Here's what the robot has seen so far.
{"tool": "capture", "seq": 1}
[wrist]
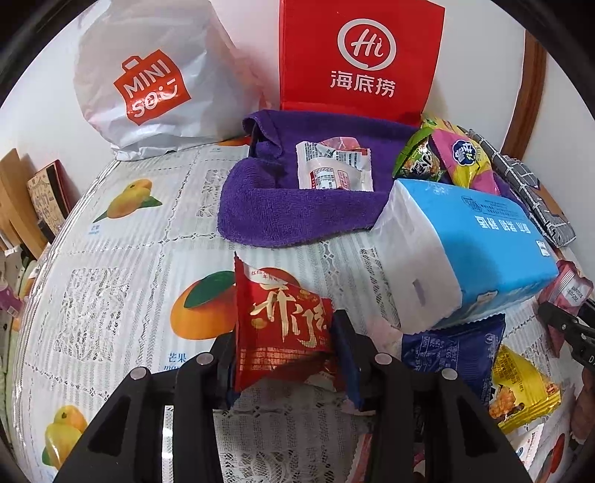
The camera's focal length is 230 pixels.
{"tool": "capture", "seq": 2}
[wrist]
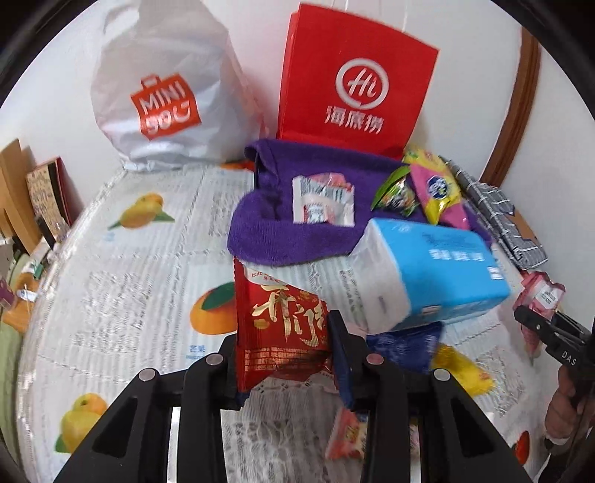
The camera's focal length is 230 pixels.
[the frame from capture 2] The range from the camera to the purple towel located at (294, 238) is 187 mm.
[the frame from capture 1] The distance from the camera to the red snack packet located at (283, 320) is 88 mm.
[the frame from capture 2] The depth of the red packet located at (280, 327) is 88 mm.
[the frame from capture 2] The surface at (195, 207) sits 241 mm from the camera.
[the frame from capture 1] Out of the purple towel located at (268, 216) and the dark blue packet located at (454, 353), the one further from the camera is the purple towel.
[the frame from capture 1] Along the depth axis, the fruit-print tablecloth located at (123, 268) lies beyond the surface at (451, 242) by 50 mm.
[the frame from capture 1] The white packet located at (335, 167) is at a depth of 173 mm.
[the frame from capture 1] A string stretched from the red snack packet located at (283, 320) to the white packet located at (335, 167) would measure 135 mm.
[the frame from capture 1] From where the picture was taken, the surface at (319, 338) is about 93 mm away.
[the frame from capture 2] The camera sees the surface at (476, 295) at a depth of 139 mm.
